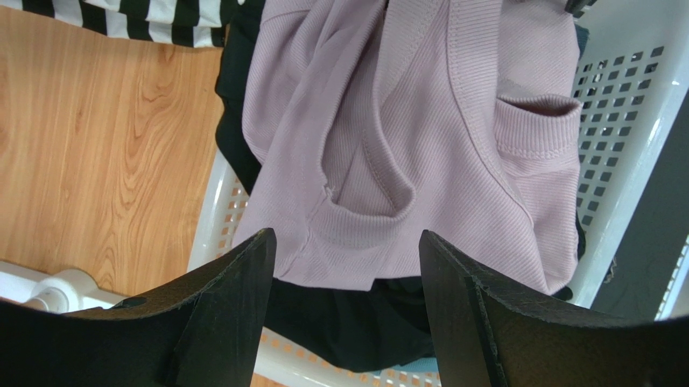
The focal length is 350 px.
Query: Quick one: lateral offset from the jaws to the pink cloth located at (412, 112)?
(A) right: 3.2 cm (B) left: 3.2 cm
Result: A
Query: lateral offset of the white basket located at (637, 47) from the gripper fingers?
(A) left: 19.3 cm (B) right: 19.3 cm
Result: B
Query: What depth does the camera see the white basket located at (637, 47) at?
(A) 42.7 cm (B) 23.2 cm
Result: B
